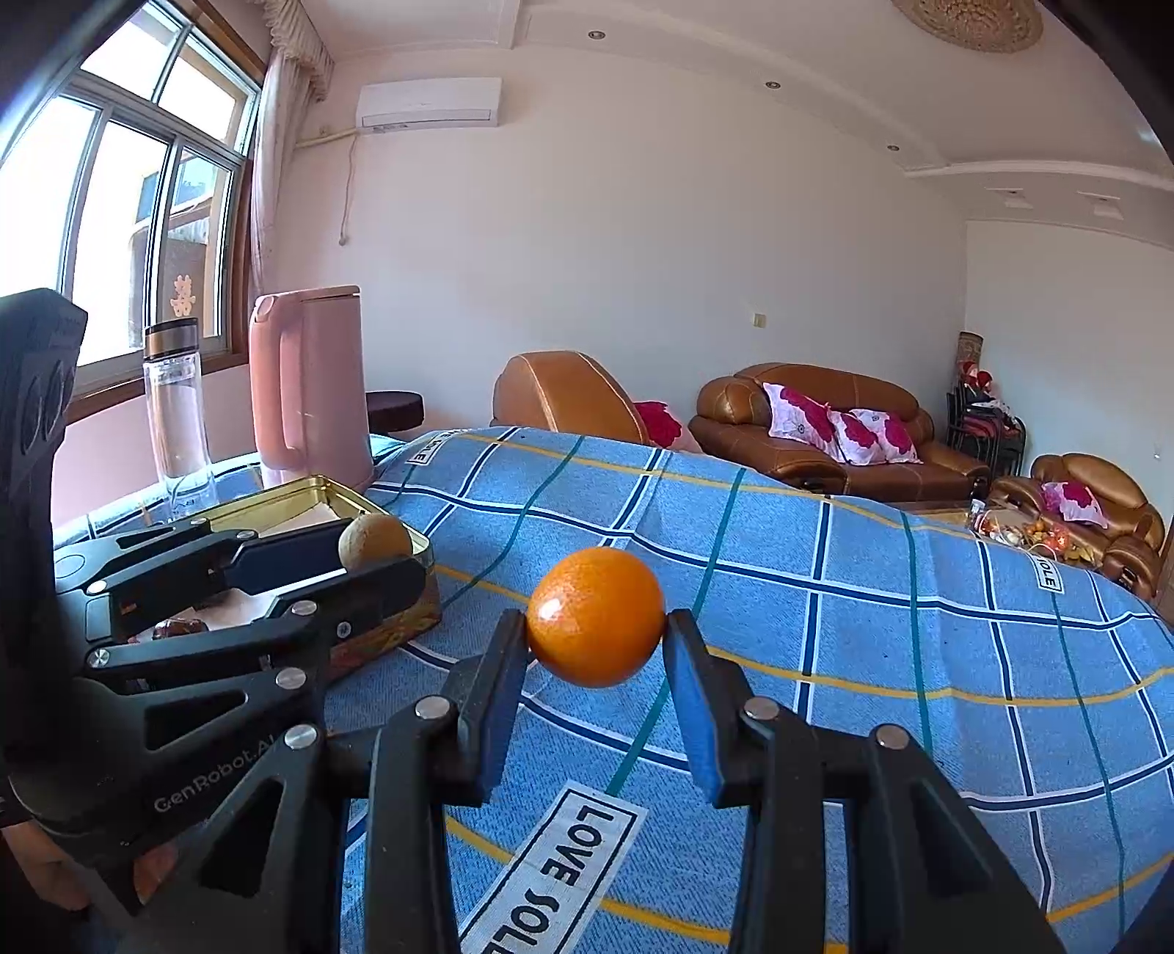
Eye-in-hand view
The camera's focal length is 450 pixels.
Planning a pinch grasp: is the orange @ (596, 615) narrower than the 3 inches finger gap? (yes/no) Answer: yes
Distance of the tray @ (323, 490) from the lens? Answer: approximately 13.7 inches
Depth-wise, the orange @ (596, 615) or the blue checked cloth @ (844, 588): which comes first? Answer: the orange
